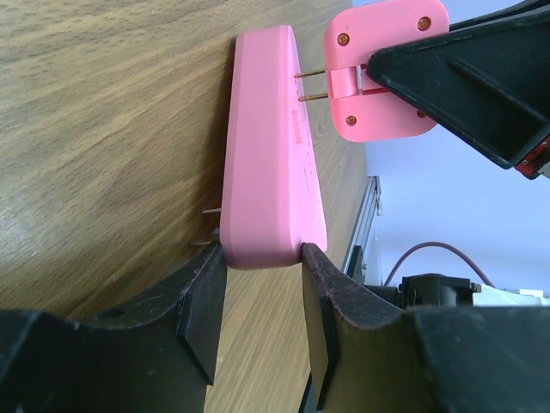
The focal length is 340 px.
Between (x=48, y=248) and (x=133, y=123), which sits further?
(x=133, y=123)

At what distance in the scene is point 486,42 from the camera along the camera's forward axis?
0.456 feet

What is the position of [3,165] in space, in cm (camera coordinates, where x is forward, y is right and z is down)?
(8.5, -7.0, -1.2)

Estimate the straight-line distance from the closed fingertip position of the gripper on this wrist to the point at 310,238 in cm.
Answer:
2.6

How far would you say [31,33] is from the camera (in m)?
0.091

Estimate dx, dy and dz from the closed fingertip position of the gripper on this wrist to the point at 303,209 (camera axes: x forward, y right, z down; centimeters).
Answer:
(0.5, 1.8, -1.7)

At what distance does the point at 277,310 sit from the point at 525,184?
58.4 cm

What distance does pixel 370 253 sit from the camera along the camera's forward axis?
25.18 inches

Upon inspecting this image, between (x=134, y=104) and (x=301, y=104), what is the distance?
0.302ft

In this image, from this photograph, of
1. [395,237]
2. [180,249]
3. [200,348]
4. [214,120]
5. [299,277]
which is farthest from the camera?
[395,237]

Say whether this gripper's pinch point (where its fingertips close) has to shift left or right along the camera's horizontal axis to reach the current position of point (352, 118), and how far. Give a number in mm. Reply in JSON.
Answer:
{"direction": "right", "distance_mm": 46}

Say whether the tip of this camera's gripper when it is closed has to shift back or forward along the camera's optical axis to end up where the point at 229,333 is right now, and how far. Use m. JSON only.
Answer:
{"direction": "forward", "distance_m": 0.036}

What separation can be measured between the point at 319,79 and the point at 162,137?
0.244 metres

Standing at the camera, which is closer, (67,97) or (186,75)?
(67,97)

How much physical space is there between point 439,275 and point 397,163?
1.019ft

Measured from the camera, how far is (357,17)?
15.2 cm

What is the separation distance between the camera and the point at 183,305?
8.3 centimetres

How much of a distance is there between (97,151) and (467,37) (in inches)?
5.99

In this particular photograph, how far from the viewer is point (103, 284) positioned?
0.112 metres

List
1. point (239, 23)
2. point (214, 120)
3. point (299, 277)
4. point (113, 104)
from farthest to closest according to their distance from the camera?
point (299, 277), point (239, 23), point (214, 120), point (113, 104)

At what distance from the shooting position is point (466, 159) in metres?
0.612

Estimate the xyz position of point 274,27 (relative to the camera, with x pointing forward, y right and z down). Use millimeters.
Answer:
(180, -2, -99)

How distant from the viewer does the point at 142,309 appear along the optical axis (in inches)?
2.99

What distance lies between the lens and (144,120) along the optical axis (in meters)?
0.128

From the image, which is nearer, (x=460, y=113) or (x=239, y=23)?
(x=460, y=113)

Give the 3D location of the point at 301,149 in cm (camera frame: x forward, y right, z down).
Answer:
(17.2, 1.2, -3.2)

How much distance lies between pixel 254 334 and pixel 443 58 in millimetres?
182
